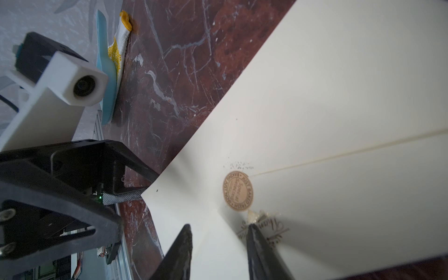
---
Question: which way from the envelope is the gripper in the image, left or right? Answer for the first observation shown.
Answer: left

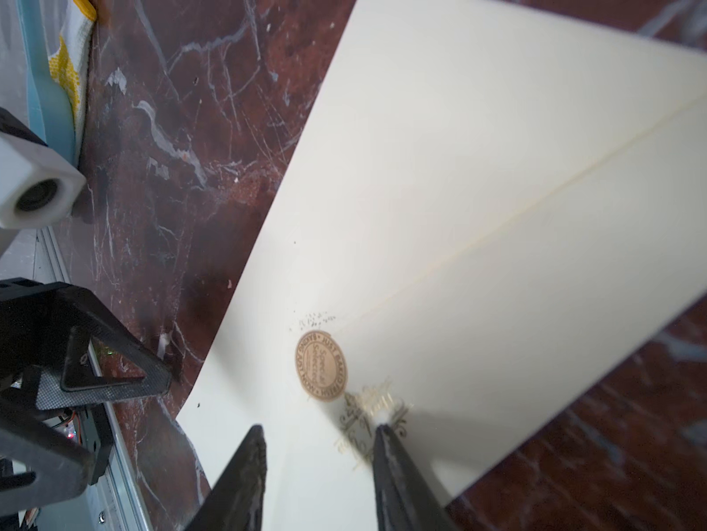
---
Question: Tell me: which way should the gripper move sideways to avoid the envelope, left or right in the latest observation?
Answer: left

